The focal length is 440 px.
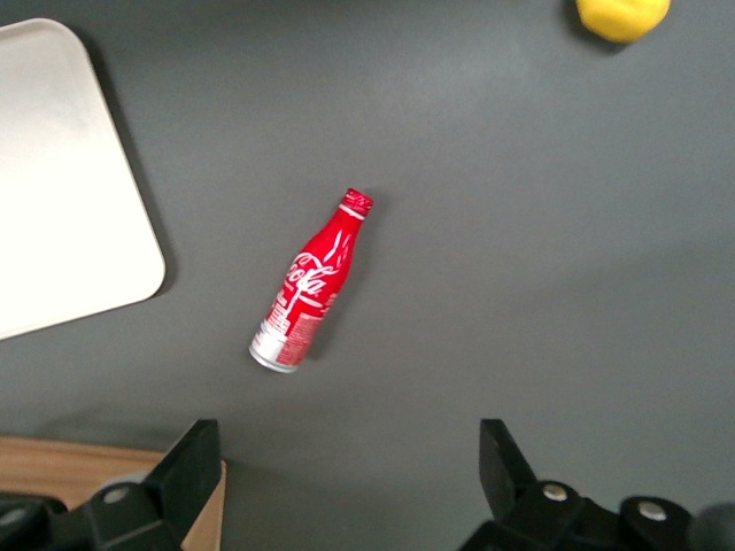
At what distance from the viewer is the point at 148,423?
471 millimetres

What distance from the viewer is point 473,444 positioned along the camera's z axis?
1.640 ft

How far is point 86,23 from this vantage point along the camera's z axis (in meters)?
0.398

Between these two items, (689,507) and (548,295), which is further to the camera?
(689,507)

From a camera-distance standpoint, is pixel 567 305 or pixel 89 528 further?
pixel 567 305

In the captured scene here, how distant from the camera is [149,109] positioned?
41.4 cm

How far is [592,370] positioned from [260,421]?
37.1cm

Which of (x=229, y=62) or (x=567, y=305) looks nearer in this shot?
(x=229, y=62)

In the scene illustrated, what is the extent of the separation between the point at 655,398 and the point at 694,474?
117mm

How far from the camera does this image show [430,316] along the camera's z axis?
469 millimetres

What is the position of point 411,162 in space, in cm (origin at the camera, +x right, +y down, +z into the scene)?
(3.9, -11.3, 43.9)

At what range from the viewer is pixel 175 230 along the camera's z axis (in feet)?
1.432

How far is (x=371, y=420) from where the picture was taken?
487 mm

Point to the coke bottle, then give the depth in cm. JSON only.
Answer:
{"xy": [311, 288], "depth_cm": 40.1}

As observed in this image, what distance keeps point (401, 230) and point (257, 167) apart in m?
0.154

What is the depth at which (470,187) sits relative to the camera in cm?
44.7

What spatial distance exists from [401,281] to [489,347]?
0.122 m

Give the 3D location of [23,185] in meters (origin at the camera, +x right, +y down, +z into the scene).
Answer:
(-0.332, -0.087, 0.417)
